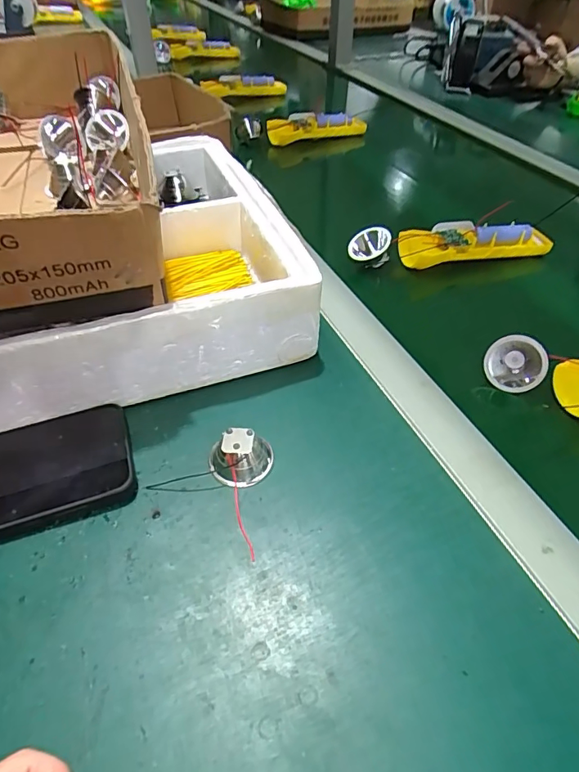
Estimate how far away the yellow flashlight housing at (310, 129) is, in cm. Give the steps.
Edges: (266, 136), (365, 122)
Actual span: about 16.0 cm
Apparent span = sqrt((365 - 266)^2 + (136 - 122)^2) = 100 px
Focal length: about 480 px
Depth = focal length * actual span / apparent span = 480 * 16.0 / 100 = 76.8 cm
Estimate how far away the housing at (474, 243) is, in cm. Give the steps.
Edges: (398, 257), (551, 240)
Actual span: about 16.5 cm
Apparent span = sqrt((551 - 398)^2 + (257 - 240)^2) = 154 px
Depth = focal length * actual span / apparent span = 480 * 16.5 / 154 = 51.4 cm
